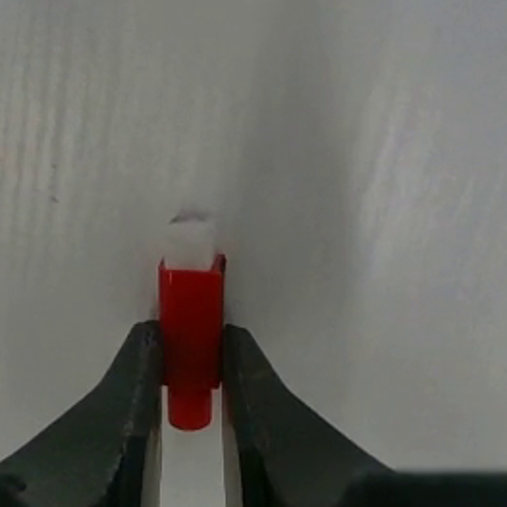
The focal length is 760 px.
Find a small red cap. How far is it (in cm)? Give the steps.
Position in the image: (191, 295)
Opposite edges: (191, 270), (191, 428)
Size in pixels = 428 - 270 = 158 px
True size ≈ 3.0 cm
Depth = focal length × true size / size in pixels = 760 × 3.0 / 158 = 14.4 cm
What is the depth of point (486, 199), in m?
0.14
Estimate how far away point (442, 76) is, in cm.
13.5
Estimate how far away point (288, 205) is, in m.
0.14
